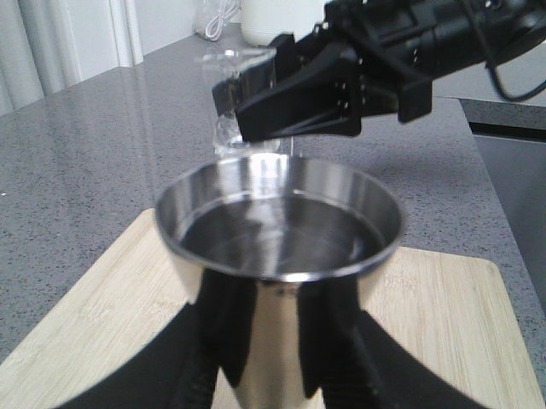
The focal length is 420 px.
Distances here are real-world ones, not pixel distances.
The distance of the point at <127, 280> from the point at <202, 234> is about 0.209 metres.
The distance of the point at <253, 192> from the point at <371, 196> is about 0.028 metres.
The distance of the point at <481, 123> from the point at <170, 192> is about 0.758 metres.
